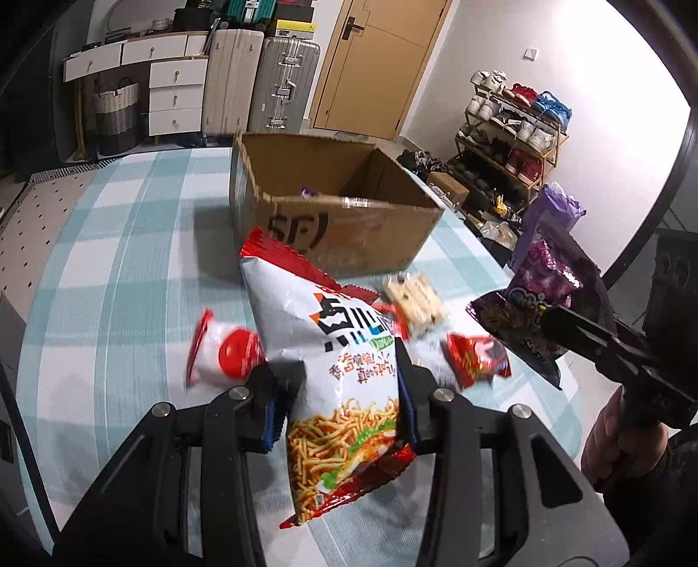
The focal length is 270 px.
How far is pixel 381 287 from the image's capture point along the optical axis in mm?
372

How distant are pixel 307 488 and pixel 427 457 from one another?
0.225 m

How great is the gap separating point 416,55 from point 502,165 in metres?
1.653

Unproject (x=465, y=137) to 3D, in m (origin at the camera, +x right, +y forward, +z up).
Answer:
(0.981, 1.777, 1.084)

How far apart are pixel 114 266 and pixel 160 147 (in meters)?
1.903

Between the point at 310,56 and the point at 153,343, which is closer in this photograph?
the point at 153,343

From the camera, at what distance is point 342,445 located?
66 mm

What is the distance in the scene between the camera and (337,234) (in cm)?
29.2

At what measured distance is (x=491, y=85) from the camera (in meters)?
1.398

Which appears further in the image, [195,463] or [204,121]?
[204,121]

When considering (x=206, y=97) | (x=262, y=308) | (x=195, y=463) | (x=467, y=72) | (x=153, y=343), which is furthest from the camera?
(x=467, y=72)

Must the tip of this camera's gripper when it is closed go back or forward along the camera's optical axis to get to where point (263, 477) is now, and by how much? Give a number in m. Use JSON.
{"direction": "forward", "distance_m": 0.042}

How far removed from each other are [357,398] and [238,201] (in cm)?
30.3

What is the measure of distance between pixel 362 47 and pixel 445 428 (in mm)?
2885

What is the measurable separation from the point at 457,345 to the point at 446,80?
3000 millimetres

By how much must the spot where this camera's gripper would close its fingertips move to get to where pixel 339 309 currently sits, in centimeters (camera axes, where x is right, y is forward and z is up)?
(-0.1, -3.7, 2.2)

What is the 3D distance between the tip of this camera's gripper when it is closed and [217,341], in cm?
14.9

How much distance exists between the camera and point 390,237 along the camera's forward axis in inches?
13.02

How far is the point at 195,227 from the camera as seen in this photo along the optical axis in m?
0.347

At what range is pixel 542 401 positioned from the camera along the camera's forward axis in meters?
0.291

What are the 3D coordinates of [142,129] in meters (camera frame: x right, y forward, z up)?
(-1.539, 1.411, 1.115)

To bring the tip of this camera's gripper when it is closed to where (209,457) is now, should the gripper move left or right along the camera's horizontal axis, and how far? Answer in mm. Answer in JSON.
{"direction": "left", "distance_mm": 32}

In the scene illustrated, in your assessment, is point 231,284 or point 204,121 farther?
point 204,121

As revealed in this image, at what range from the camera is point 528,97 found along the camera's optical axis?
48.05 inches

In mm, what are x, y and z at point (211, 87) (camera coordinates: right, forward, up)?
(-899, 1351, 1285)

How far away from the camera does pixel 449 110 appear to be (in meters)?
2.248

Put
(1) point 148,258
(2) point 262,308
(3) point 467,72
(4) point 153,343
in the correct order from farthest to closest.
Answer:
(3) point 467,72 > (1) point 148,258 > (4) point 153,343 > (2) point 262,308
